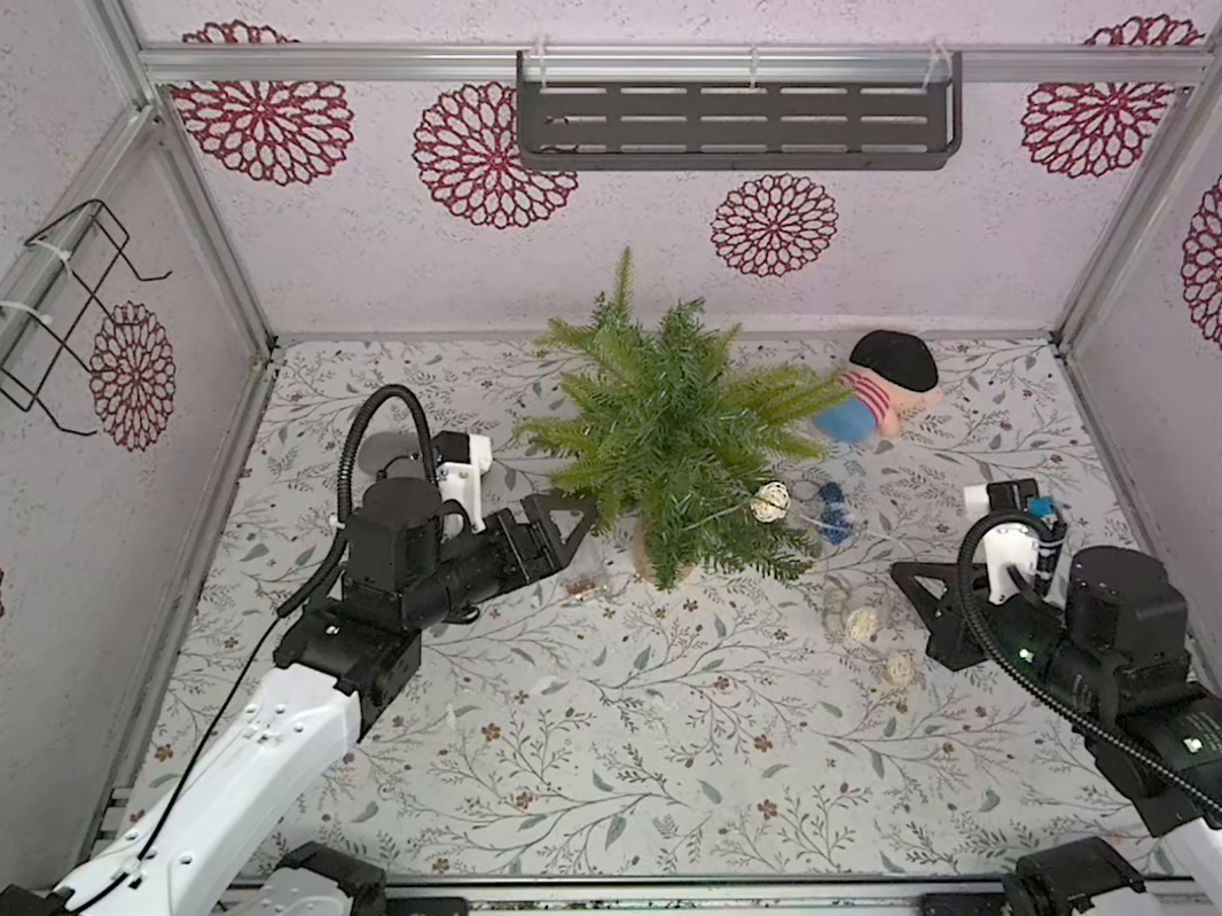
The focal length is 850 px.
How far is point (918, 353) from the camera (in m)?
1.107
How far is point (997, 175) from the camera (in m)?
1.087
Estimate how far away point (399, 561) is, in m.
0.601
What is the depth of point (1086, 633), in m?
0.567
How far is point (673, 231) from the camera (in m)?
1.151
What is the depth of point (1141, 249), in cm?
112.4
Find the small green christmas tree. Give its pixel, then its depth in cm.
(672, 433), 76.9 cm
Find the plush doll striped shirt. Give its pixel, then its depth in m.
(890, 375), 1.091 m
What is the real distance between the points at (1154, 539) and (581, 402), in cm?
78.6
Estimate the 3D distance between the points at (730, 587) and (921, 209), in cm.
57.0
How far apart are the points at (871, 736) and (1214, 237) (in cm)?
69.7
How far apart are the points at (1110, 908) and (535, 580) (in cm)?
49.6
